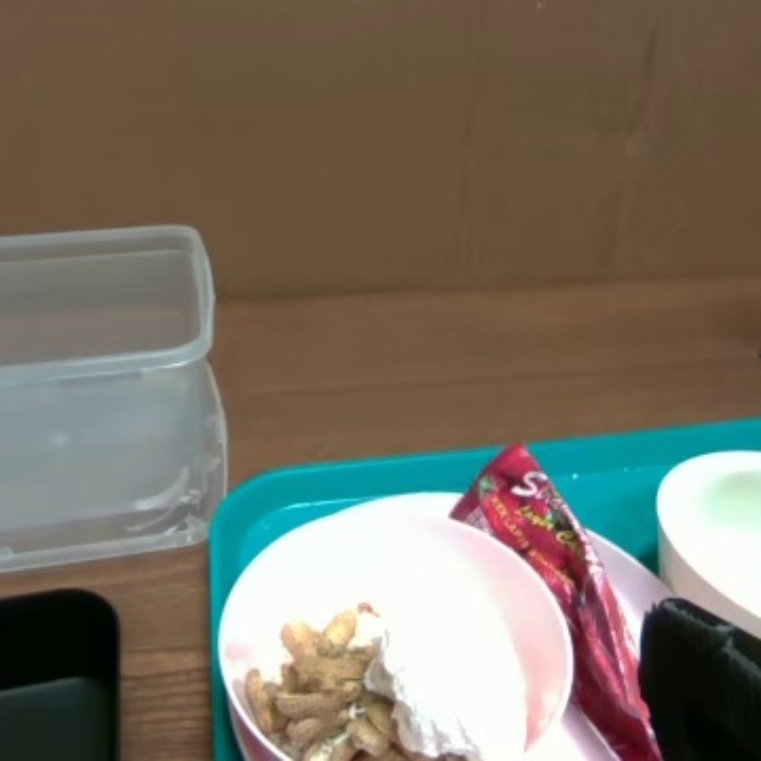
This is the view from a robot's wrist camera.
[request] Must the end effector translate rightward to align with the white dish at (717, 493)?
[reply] Yes
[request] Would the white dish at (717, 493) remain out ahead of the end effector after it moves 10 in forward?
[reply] No
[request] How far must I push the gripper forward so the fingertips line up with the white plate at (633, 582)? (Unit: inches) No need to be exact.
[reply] 6 in
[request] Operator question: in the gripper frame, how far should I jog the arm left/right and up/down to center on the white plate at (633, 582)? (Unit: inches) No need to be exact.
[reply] Right 5 in / down 5 in
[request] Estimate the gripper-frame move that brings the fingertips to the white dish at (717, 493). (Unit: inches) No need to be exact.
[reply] Right 7 in / down 5 in / forward 8 in
